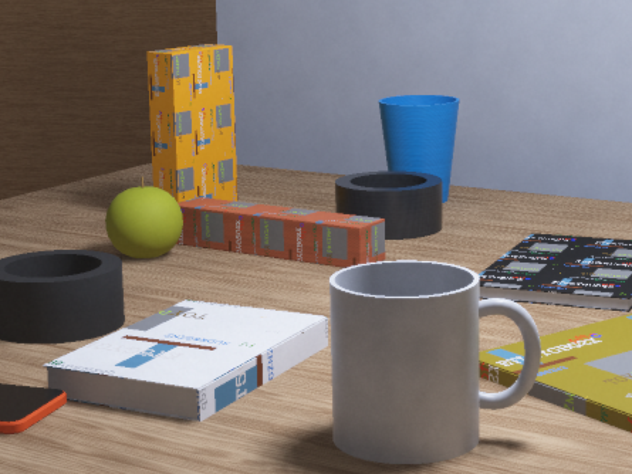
1. Camera distance of pixel (404, 399)? In cm, please.
87.1 cm.
2. Distance of the mug at (415, 361) from the lens? In cm, please.
86.6 cm.
3. Pixel (189, 91) is how far from the camera? In cm, please.
149.2 cm.
4. Tell me how far into the scene pixel (607, 325) sits, measured from the camera. In cm, please.
110.7 cm.
5. Which is further off, pixel (19, 341) or pixel (428, 436)?
Pixel (19, 341).
